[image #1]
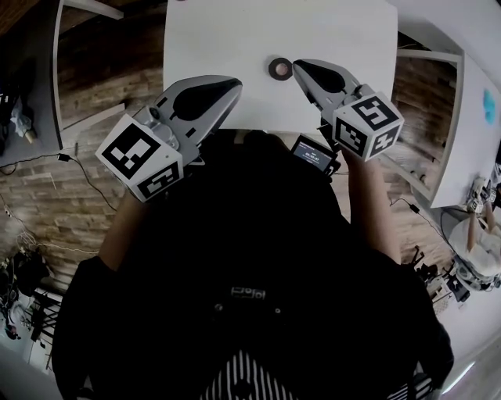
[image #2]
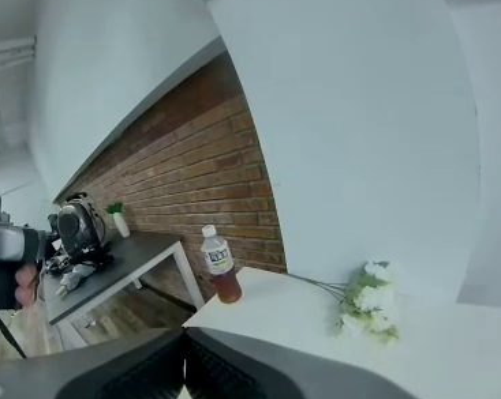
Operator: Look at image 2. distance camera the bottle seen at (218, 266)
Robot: Looks like 0.463 meters.
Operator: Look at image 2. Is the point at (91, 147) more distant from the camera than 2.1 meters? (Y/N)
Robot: N
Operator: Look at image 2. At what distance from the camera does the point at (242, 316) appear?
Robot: It's about 0.456 meters away.
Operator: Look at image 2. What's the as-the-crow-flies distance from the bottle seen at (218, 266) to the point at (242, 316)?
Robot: I'd say 0.139 meters.
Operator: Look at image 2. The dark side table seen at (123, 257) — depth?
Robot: About 0.987 meters.
